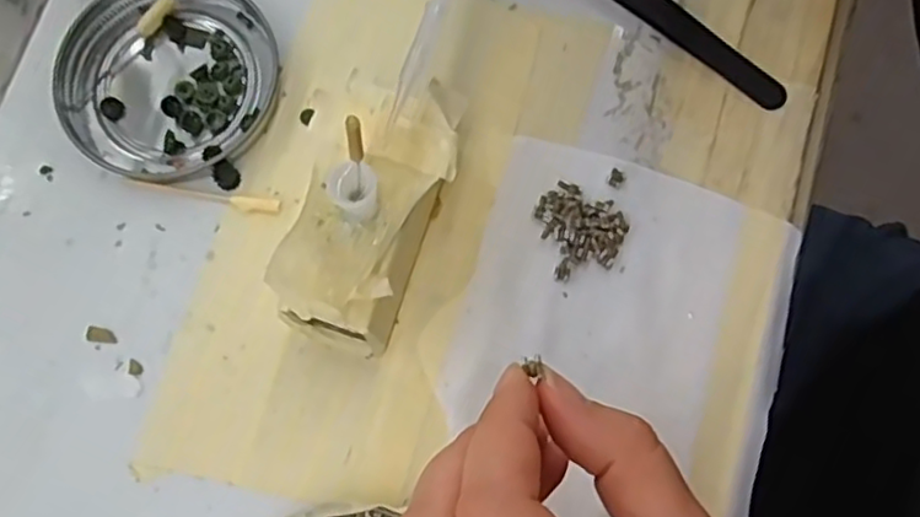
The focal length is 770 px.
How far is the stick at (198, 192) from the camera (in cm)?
27.3
